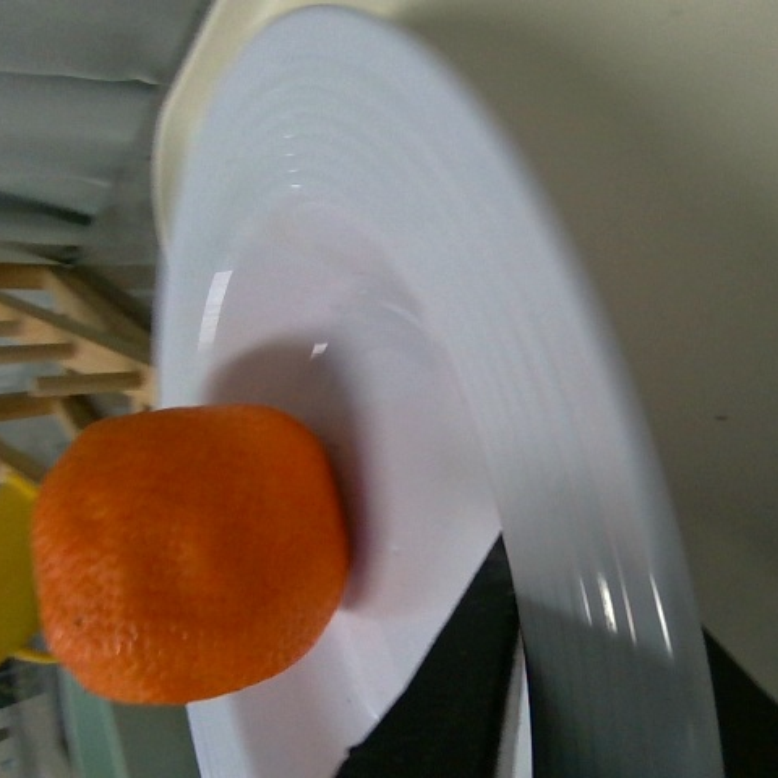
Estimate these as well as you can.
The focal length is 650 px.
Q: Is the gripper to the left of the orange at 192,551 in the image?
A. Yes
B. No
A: B
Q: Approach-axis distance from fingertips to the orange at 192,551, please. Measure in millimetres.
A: 18 millimetres.
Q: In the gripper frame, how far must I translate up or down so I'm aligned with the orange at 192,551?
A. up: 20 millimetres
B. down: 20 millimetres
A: B
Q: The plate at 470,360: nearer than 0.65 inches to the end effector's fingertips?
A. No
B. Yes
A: A
